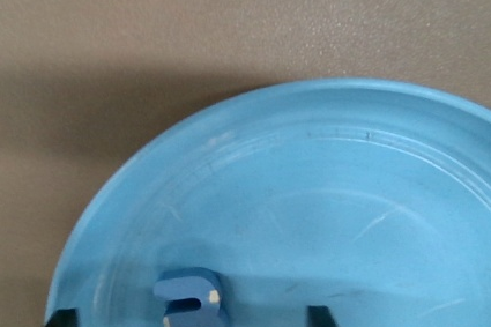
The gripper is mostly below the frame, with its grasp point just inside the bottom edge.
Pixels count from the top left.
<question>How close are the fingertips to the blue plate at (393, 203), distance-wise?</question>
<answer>Estimated at 3.3 inches.</answer>
